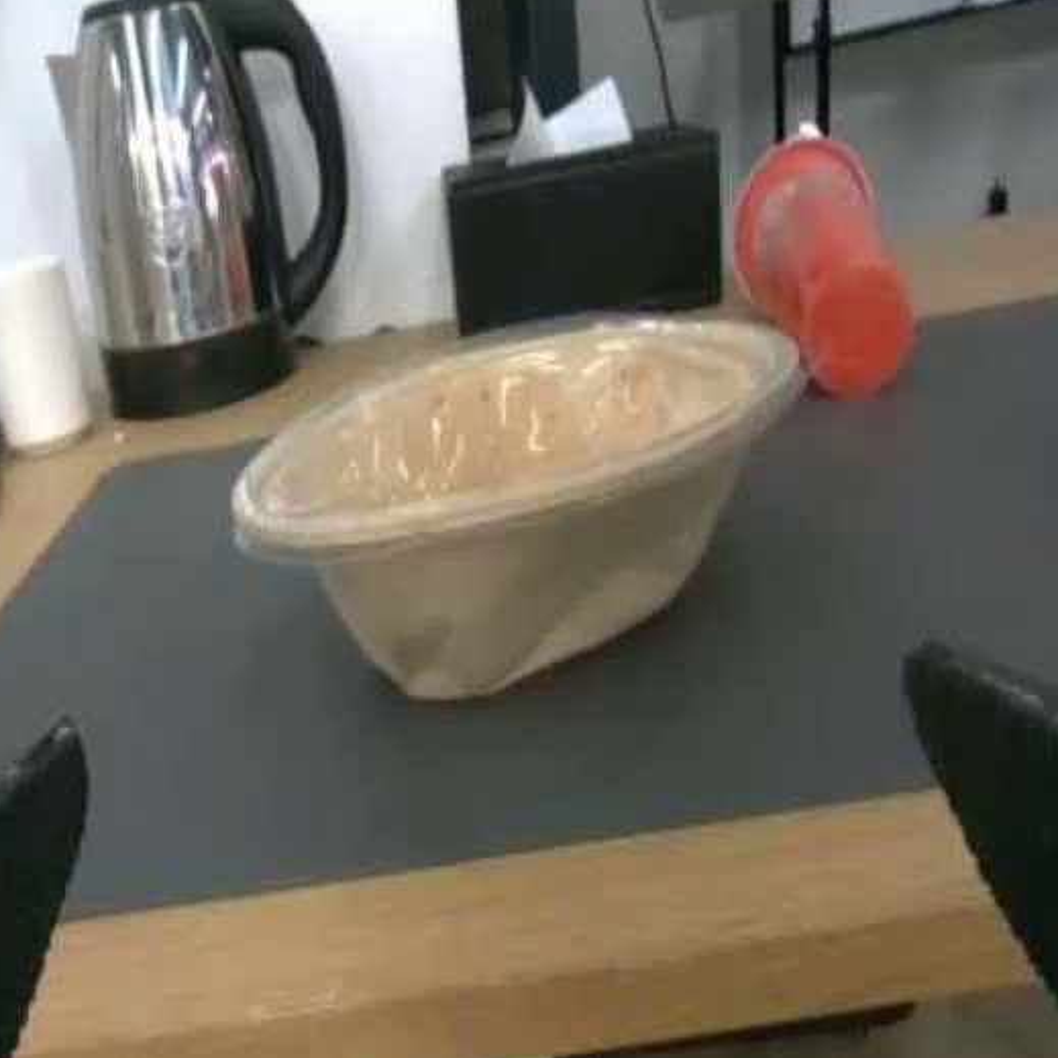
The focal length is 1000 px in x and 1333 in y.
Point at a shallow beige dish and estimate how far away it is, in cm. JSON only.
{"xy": [500, 504], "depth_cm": 29.2}
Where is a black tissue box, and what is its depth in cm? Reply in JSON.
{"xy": [602, 229], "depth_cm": 73.4}
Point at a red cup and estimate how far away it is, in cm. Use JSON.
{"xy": [812, 259], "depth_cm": 54.5}
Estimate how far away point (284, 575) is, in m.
0.477
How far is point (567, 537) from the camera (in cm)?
31.7
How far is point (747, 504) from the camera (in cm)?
45.4
